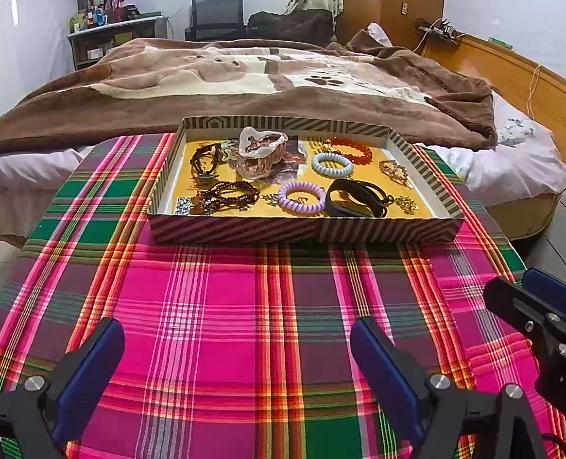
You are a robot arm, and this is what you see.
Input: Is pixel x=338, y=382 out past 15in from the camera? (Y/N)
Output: N
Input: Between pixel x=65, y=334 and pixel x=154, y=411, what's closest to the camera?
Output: Pixel x=154, y=411
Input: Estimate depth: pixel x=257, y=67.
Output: 38.1in
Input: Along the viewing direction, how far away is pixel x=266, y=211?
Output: 12.0in
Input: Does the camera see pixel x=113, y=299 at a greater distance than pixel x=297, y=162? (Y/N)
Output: N
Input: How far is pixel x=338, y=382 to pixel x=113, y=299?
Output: 7.2in
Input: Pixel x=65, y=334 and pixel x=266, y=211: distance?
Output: 8.7in
